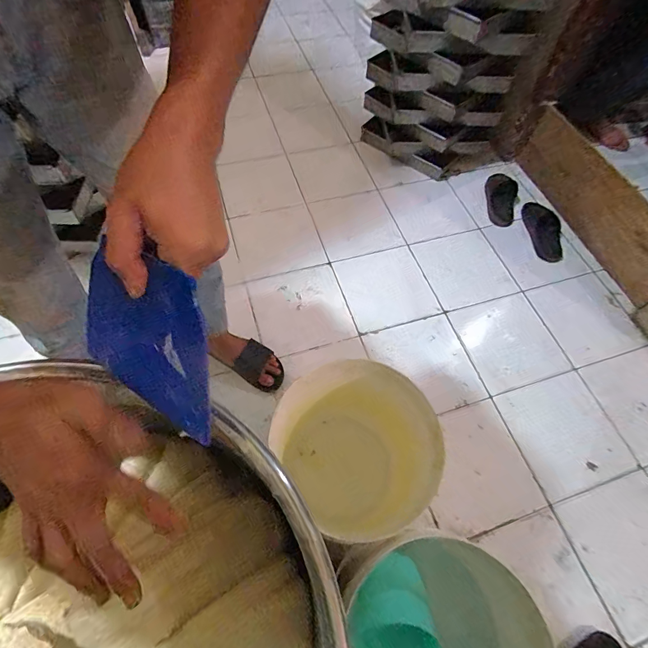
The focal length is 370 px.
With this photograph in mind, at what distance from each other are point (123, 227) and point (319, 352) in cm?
93.1

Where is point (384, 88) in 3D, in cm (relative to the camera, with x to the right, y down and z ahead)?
(24.3, -94.9, 147.8)

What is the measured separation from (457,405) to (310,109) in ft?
5.42

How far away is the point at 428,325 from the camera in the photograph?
1.18 meters

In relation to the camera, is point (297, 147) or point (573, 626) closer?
point (573, 626)

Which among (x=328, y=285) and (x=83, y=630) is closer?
(x=83, y=630)

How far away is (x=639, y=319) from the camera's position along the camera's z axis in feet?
3.71

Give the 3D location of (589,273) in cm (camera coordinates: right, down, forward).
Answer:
(90.4, -17.3, 125.0)

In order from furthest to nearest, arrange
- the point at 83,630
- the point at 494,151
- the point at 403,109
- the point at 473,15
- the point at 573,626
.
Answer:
the point at 494,151 > the point at 403,109 > the point at 473,15 > the point at 573,626 > the point at 83,630

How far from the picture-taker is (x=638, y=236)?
1.13 m

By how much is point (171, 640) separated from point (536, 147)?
5.817ft

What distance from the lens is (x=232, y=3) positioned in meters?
0.29

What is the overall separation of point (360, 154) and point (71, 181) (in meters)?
1.11

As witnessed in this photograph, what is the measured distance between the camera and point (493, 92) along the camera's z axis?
4.050 feet

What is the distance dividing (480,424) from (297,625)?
76.0 cm

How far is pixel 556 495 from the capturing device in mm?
916

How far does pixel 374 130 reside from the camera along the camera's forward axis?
1.61 m

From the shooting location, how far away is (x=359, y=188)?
1.58 meters

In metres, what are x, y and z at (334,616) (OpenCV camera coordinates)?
(0.008, 0.217, 0.272)

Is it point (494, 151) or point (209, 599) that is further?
point (494, 151)

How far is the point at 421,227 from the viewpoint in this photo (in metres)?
1.45

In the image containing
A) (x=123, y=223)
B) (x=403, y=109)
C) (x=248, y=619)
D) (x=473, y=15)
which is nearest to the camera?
(x=123, y=223)

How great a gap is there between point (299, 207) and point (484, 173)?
793mm
